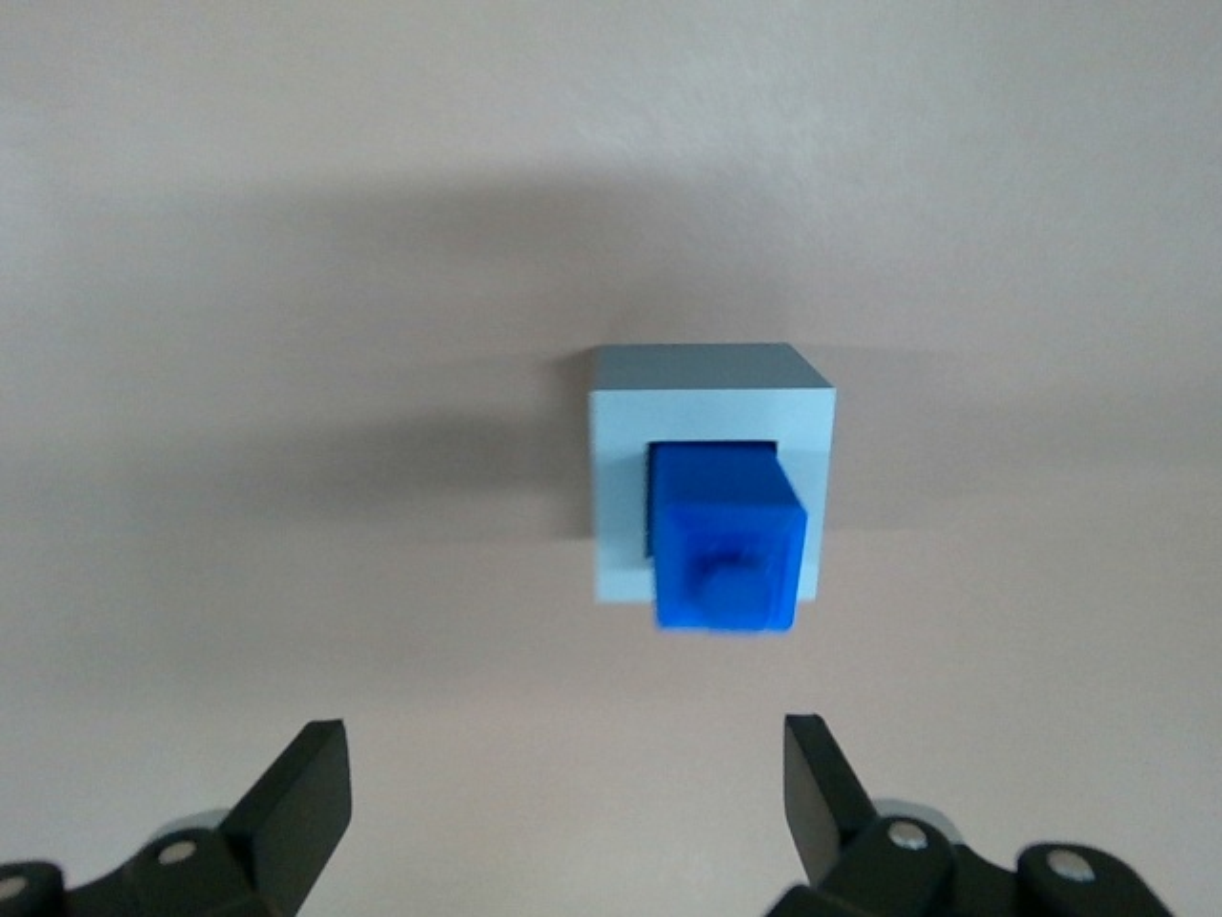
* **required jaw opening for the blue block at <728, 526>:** 49 millimetres
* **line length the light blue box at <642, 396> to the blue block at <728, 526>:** 68 millimetres
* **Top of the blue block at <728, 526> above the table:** 144 millimetres
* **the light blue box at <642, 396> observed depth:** 275 millimetres
